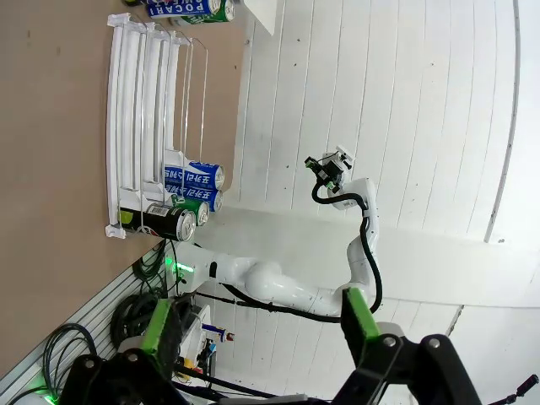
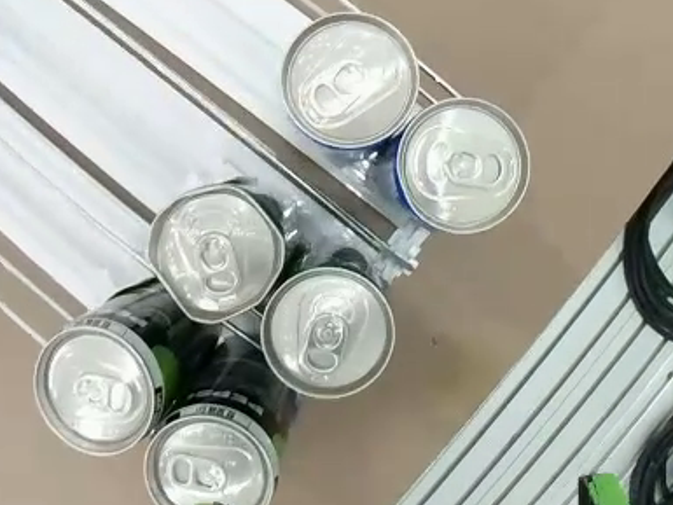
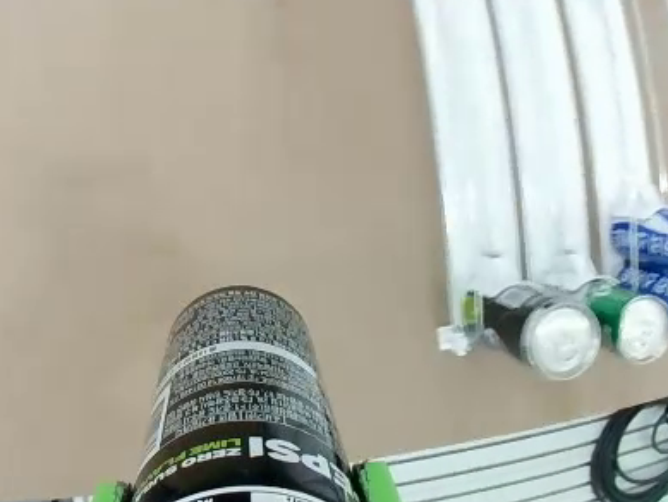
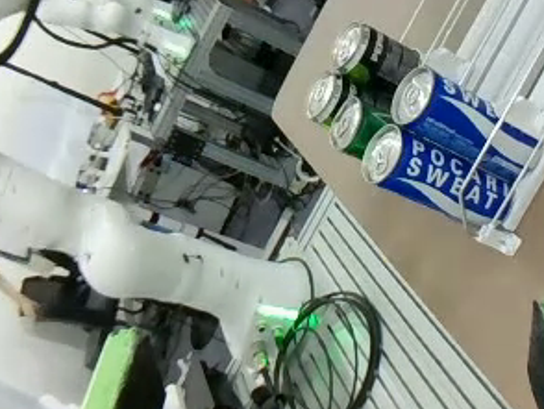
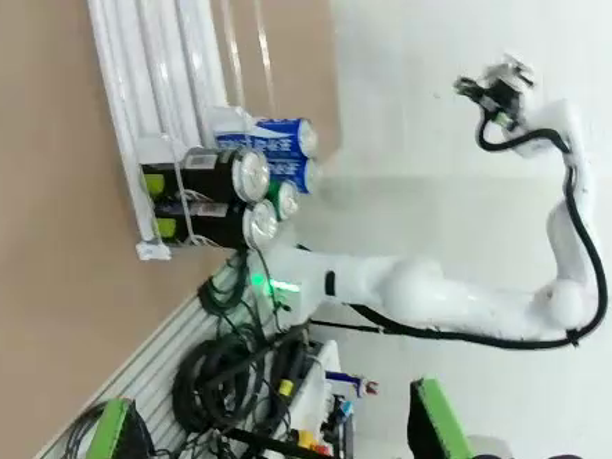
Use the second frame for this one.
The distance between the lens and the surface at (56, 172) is 0.37 m.
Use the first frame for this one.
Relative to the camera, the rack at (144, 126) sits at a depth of 0.54 m.
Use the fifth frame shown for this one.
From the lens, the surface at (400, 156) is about 2.12 m away.
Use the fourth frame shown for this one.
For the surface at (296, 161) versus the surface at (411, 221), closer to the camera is the surface at (411, 221).
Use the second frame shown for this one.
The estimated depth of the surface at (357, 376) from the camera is 0.24 m.
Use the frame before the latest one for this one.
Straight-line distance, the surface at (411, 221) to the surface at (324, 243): 0.45 m.
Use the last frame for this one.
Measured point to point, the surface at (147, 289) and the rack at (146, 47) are 0.28 m apart.
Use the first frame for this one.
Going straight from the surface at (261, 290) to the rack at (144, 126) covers 0.66 m.
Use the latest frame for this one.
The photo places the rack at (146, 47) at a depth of 0.53 m.
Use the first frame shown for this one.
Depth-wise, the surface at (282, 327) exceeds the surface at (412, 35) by 0.86 m.
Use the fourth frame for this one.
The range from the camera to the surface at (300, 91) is 1.12 m.
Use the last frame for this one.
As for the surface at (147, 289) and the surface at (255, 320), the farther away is the surface at (255, 320).
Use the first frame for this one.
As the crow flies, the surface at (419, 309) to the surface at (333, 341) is 0.78 m.
